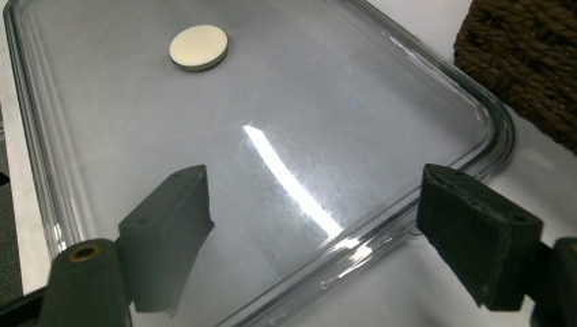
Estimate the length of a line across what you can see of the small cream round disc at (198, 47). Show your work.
Physical size ≈ 3.5 cm
Endpoints: (170, 47), (226, 47)
Apparent size = 226 - 170 = 56 px
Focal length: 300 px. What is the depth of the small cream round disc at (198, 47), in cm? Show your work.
Distance from the camera = focal length * physical size / apparent size = 300 * 3.5 / 56 = 18.8 cm
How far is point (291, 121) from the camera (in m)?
0.148
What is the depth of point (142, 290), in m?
0.066
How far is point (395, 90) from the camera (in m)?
0.150
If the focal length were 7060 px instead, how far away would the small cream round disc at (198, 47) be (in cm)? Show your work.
Distance from the camera = focal length * physical size / apparent size = 7060 * 3.5 / 56 = 441.2 cm
